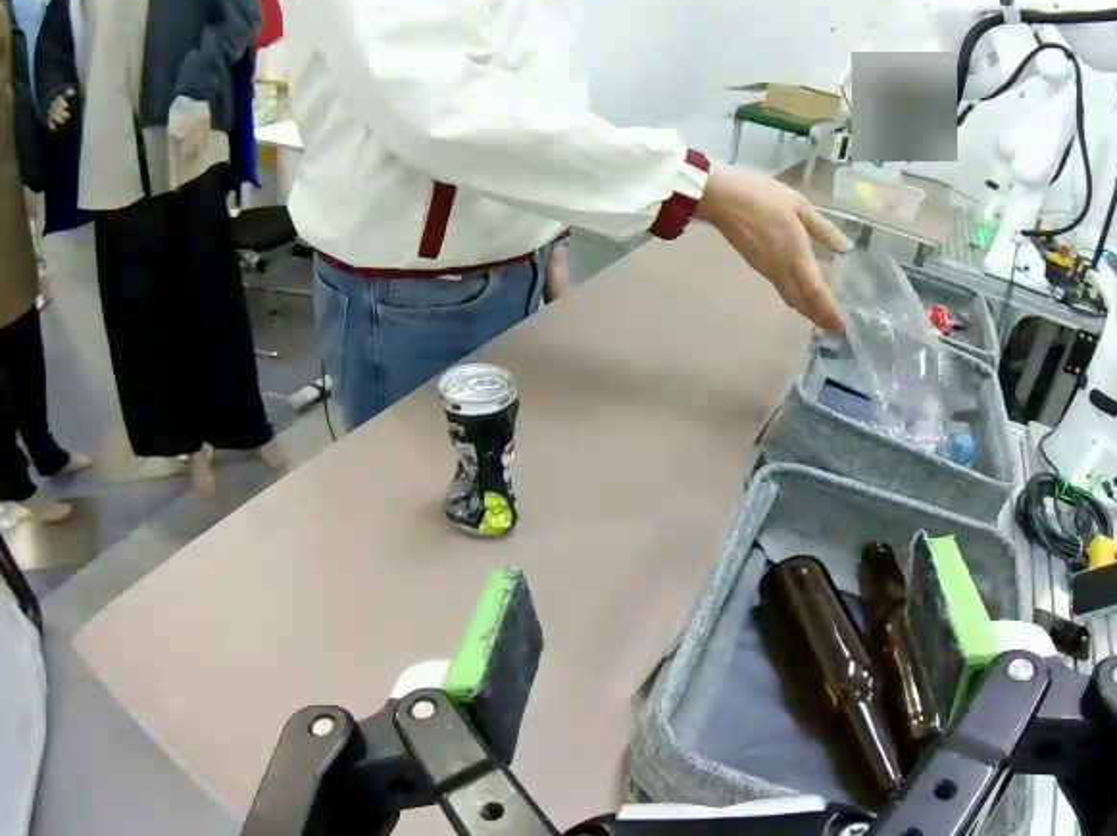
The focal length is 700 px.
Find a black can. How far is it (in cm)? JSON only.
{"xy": [481, 448], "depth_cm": 48.9}
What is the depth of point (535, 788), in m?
0.36
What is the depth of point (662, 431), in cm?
69.4
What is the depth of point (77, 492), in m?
1.56
